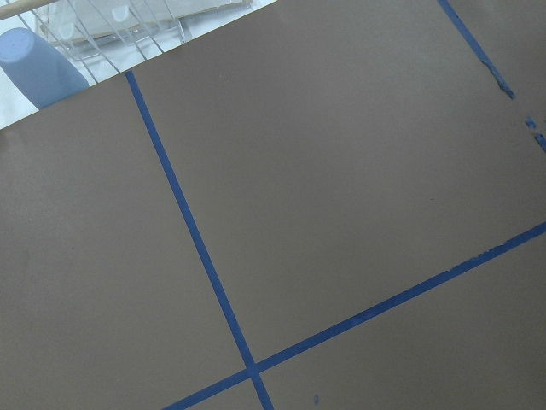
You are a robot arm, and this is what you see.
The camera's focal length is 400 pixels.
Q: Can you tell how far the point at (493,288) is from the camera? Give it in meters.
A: 0.418m
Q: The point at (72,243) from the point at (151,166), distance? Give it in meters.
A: 0.128m
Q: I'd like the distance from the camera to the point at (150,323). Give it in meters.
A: 0.437m
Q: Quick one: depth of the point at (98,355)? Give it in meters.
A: 0.433m
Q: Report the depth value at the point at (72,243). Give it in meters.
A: 0.465m
